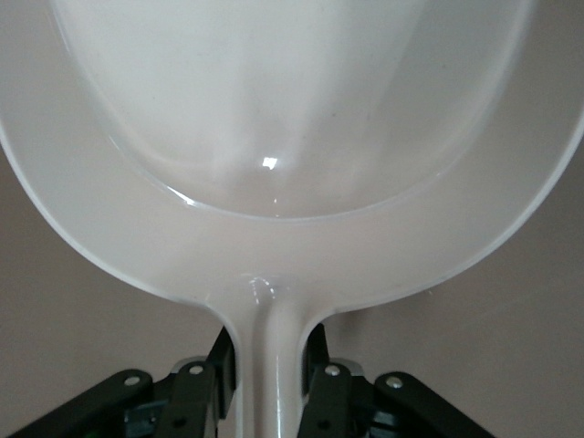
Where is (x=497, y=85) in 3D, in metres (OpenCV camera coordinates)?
(0.091, -0.061, 0.156)

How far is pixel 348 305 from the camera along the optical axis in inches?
5.83

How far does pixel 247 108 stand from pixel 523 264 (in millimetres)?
184

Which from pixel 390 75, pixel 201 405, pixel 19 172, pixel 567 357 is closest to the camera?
pixel 201 405

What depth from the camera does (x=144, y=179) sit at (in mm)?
181

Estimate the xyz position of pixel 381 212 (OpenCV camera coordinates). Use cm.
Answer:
(4.4, -0.5, 17.9)

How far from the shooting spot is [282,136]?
7.20 inches

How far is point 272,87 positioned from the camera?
6.87 inches

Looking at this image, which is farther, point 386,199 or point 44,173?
point 386,199

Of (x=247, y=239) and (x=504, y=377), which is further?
(x=504, y=377)

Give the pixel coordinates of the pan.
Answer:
(292, 137)

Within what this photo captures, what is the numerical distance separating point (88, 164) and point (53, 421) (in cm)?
10.8

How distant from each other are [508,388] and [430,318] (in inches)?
2.94

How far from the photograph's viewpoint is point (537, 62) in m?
0.144

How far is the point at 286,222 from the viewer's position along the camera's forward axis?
0.614 feet

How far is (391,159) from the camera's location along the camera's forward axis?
0.179 m

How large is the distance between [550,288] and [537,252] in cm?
2.6

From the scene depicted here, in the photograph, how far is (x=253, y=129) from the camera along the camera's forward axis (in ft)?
0.599
